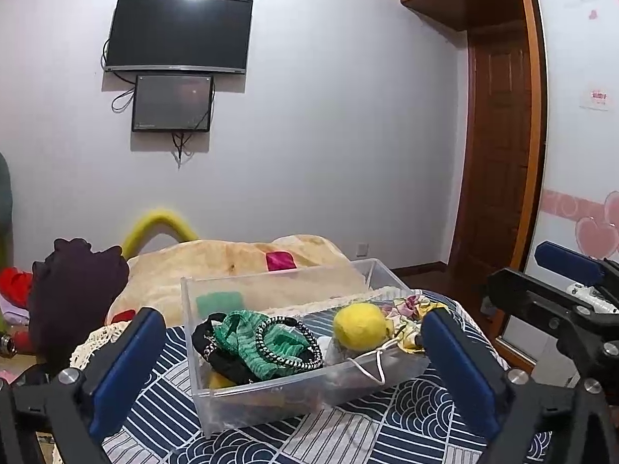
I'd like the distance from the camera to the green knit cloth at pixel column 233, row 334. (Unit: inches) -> 9.8 in
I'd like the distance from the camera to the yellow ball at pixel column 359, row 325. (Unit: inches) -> 10.1 in
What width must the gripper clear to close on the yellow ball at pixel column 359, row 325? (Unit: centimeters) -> 4.9 cm
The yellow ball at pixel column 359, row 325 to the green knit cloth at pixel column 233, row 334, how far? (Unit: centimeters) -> 10.9 cm
